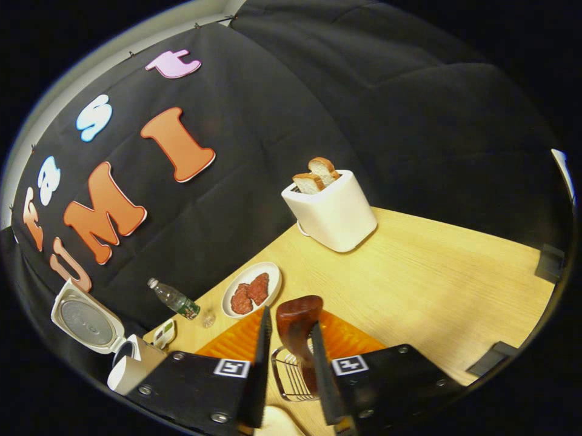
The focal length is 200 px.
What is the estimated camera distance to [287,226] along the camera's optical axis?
0.734 metres

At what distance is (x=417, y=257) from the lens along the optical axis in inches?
10.60

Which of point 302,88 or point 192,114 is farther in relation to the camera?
point 302,88

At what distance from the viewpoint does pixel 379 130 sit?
1.894 ft

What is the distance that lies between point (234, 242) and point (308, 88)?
760mm

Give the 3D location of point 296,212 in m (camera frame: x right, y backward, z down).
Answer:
(0.014, -0.461, -0.015)

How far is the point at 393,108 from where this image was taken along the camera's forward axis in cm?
47.3

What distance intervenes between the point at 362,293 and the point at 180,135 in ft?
2.363

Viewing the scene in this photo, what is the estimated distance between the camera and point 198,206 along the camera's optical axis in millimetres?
615

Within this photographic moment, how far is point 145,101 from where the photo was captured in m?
0.440

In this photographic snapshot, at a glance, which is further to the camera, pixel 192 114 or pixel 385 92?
pixel 192 114

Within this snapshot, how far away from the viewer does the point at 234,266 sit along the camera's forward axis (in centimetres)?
70.1

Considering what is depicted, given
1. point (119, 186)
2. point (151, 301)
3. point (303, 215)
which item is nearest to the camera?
point (303, 215)

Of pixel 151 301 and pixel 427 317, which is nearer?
pixel 427 317

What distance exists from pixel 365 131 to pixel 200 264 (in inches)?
32.90

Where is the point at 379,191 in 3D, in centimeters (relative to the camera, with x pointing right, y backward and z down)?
(38.3, -78.2, -13.0)

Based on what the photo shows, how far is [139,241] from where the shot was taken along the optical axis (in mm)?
554

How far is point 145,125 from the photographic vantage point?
47.3cm

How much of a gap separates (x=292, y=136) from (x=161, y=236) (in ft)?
2.073

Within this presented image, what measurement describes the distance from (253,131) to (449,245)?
67.0cm

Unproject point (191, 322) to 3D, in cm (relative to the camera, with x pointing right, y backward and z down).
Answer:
(-32.7, -49.7, 39.2)

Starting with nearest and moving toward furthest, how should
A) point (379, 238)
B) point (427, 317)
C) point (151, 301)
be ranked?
point (427, 317) → point (379, 238) → point (151, 301)

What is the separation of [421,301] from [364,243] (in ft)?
0.661
